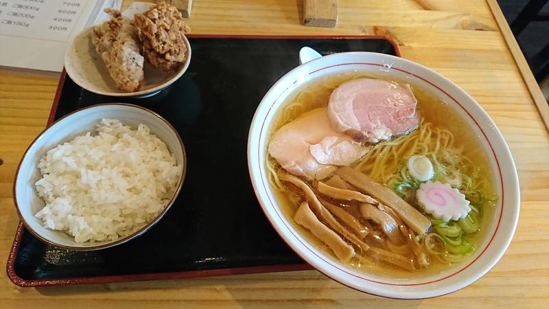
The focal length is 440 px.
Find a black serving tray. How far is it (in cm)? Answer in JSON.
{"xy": [211, 176], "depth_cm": 37.7}
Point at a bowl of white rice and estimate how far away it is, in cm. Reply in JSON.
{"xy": [99, 177], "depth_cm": 34.6}
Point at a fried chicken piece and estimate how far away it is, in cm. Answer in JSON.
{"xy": [119, 51], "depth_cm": 38.6}
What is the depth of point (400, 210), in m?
0.35
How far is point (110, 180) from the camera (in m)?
0.35
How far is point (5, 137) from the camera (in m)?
0.39
